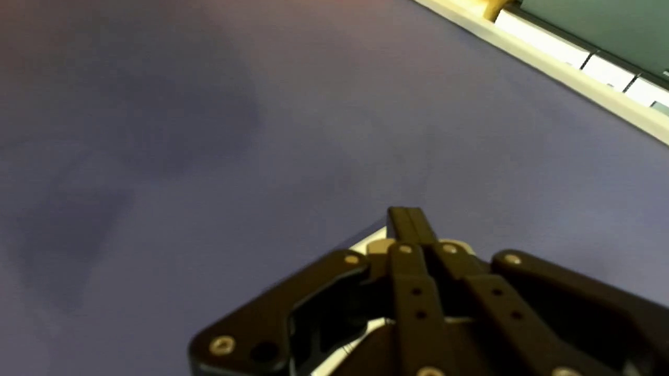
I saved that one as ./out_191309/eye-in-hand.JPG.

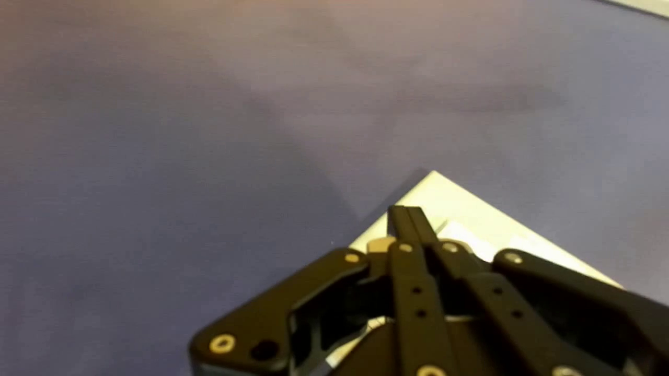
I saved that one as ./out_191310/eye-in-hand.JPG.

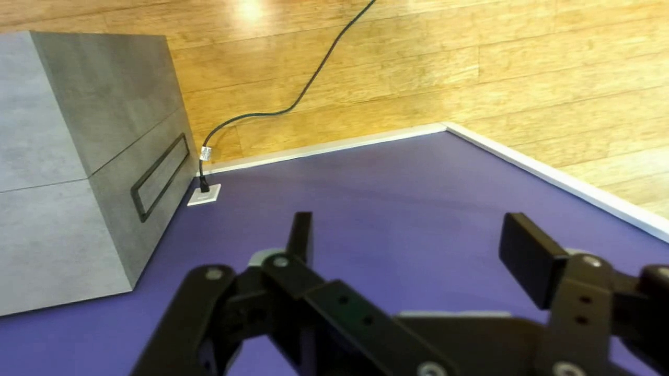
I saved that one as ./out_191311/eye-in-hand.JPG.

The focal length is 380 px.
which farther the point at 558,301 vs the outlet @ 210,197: the outlet @ 210,197
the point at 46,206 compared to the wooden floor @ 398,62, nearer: the point at 46,206
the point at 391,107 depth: 135.8 cm
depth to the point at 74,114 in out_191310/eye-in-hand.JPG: 27.0 cm
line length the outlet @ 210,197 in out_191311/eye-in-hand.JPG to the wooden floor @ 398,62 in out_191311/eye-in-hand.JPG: 76.2 cm
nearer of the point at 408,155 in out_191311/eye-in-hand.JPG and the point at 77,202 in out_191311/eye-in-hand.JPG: the point at 77,202 in out_191311/eye-in-hand.JPG
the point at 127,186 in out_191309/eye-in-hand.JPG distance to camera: 28.7 cm
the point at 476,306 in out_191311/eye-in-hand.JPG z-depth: 52.7 cm
